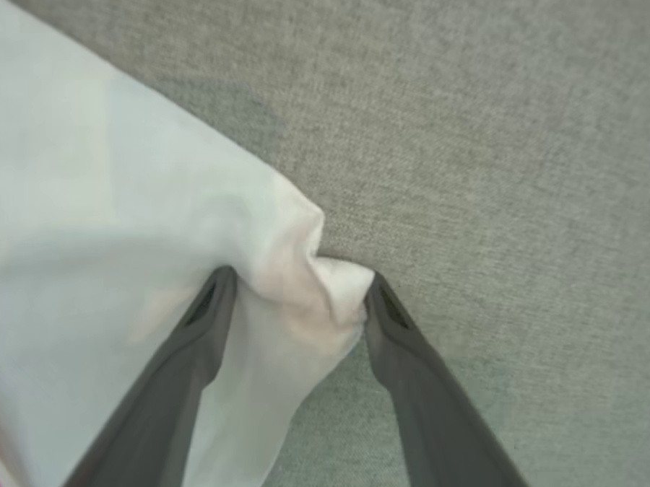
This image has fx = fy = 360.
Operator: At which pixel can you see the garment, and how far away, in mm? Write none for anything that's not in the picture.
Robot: <37, 203>, 71 mm
